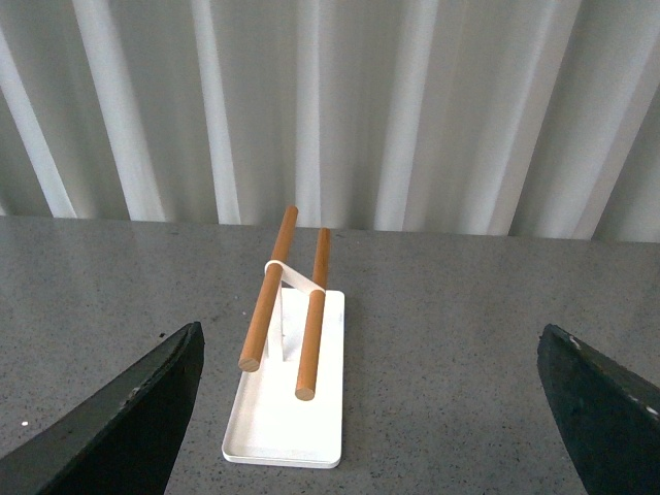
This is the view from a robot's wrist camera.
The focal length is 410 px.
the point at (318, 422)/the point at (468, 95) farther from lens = point at (468, 95)
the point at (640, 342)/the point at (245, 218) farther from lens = point at (245, 218)
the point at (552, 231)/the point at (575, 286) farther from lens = point at (552, 231)
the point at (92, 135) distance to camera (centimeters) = 66.5
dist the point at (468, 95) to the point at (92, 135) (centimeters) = 59.8
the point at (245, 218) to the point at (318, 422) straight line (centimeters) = 41.9
